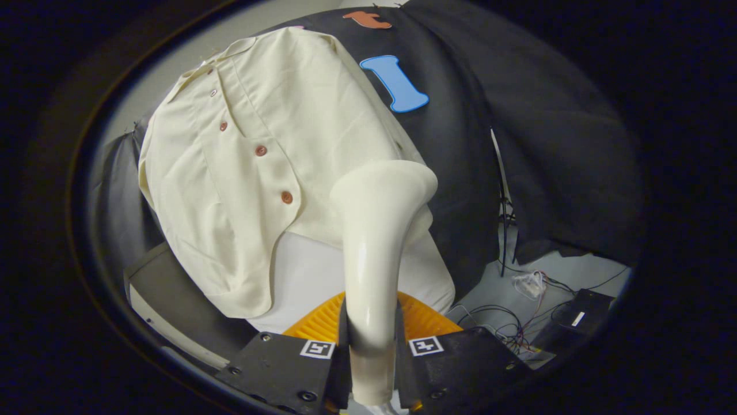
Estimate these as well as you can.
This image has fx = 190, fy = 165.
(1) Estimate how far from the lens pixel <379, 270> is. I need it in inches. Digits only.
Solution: 4.4
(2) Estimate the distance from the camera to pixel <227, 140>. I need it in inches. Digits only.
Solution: 6.6
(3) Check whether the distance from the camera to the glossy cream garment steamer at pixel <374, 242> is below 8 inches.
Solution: Yes
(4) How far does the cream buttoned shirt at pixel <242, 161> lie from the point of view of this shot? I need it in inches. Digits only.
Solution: 6.9
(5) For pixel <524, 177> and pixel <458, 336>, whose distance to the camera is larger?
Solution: pixel <524, 177>
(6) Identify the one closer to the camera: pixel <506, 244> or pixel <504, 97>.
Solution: pixel <504, 97>
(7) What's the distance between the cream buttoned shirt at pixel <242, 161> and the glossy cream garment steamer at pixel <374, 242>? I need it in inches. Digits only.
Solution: 7.5
